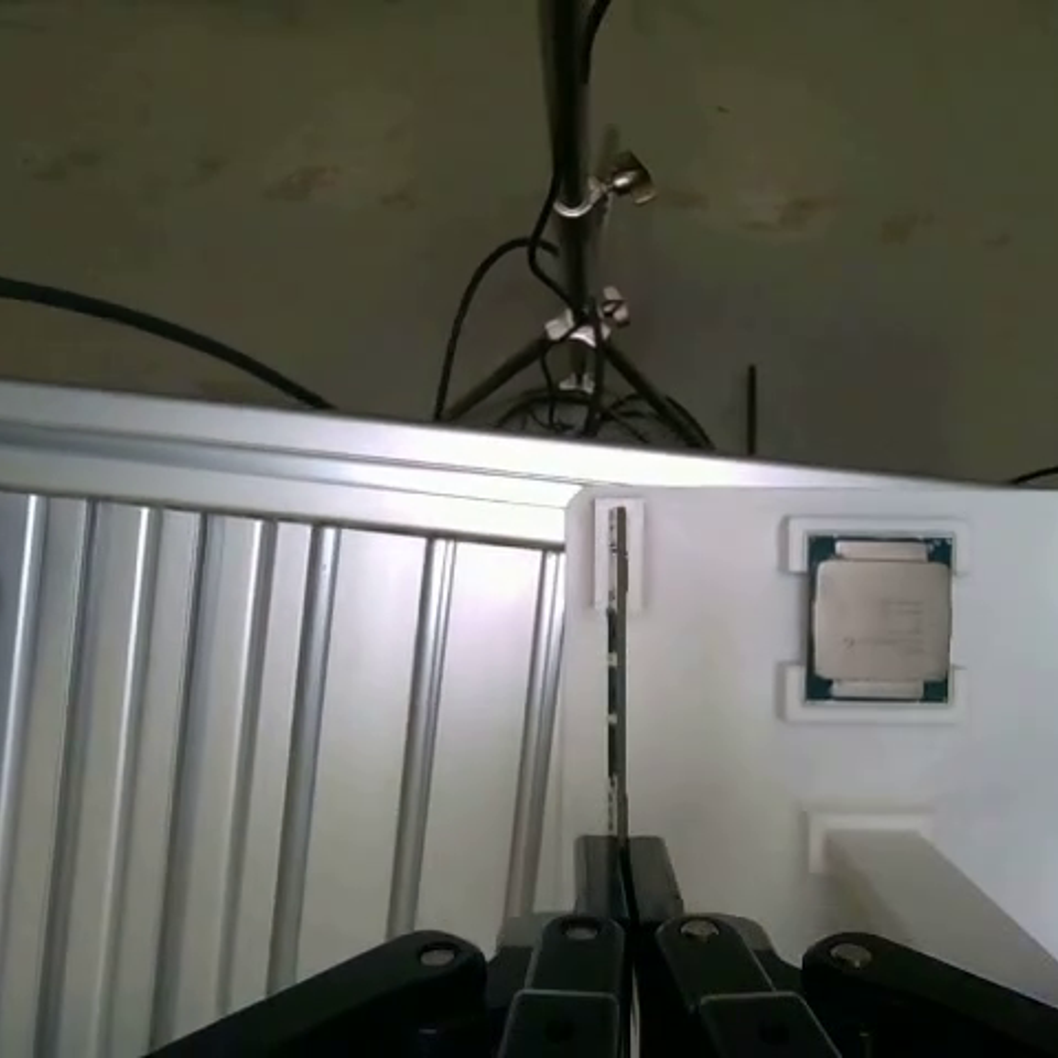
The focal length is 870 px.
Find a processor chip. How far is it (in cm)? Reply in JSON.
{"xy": [880, 589], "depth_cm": 27.0}
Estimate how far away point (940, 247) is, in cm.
115.1
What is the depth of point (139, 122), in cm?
117.6
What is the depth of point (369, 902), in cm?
29.6
